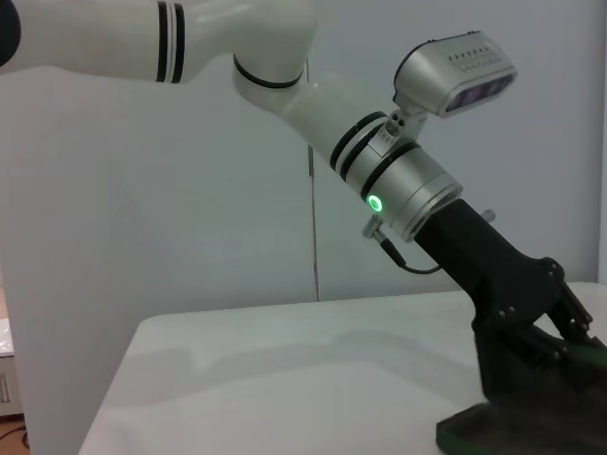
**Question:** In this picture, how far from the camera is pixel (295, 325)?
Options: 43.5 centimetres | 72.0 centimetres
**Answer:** 72.0 centimetres

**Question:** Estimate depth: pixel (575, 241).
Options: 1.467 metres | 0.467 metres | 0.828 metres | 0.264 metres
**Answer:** 0.828 metres

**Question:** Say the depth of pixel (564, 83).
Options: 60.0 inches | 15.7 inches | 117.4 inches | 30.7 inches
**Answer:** 30.7 inches

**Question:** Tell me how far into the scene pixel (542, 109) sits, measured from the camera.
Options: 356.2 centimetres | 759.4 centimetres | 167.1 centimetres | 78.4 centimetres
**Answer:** 78.4 centimetres

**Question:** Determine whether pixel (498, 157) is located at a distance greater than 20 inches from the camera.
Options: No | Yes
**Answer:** Yes

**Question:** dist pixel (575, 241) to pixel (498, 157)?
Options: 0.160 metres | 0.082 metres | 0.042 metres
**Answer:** 0.160 metres

